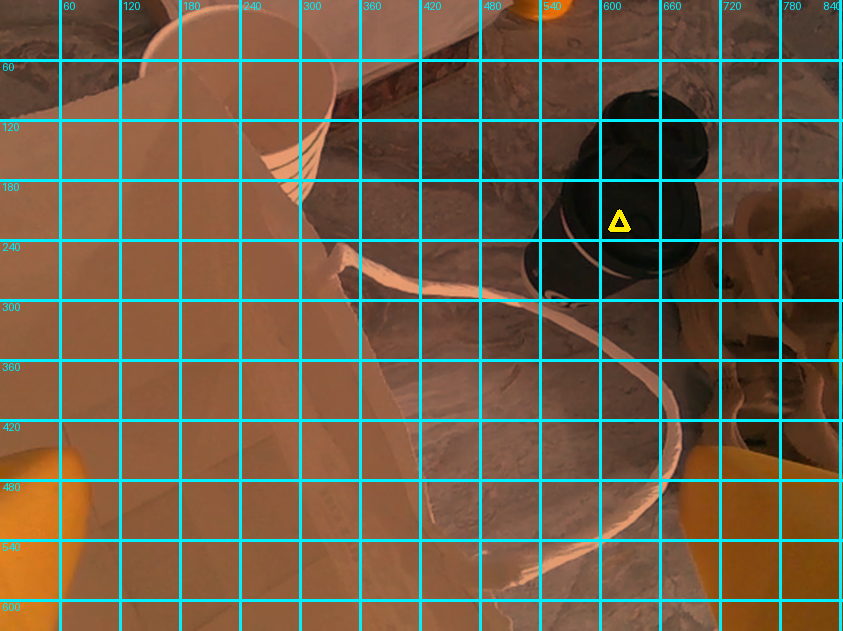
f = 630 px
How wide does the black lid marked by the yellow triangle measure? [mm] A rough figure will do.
82 mm

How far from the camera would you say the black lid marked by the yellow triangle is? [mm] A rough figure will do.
361 mm

